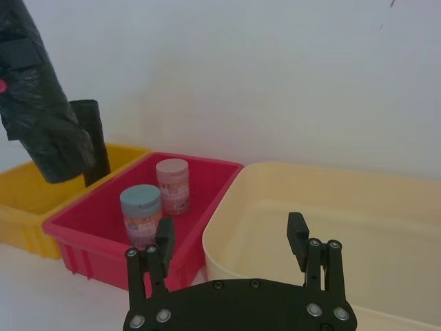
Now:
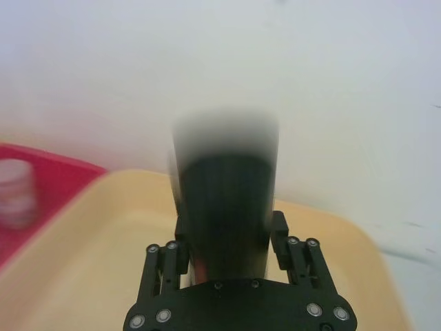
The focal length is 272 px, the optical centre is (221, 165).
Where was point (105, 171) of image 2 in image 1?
[243, 164]
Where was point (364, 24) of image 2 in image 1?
out of view
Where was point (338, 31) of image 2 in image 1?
out of view
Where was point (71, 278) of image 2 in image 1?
[234, 247]
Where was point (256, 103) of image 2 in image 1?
[373, 93]
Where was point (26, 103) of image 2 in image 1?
[166, 122]
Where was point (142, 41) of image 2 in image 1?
[270, 57]
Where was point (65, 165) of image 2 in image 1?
[207, 164]
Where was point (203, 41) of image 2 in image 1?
[324, 48]
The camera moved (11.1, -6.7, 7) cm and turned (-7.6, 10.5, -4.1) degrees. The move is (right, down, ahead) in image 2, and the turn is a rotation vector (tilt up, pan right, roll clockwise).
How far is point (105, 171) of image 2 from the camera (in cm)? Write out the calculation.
In image 1: (243, 164)
Lens distortion: small
Without the rotation = (243, 164) rotated by (7.6, -10.5, 4.1) degrees = (194, 127)
Shift in x = 194 - 105 = 89 px
Pixels from centre = 194 - 221 = -27 px
Depth = (focal length * move right - pixels from centre * move ahead) / shift = (272 * 11.1 - (-27) * 7) / 89 = (3019.2 - (-189)) / 89 = 3208.2 / 89 = 36.0 cm
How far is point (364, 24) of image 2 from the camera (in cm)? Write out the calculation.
In image 1: out of view, so can't triangulate
Depth by eye: about 25.8 cm
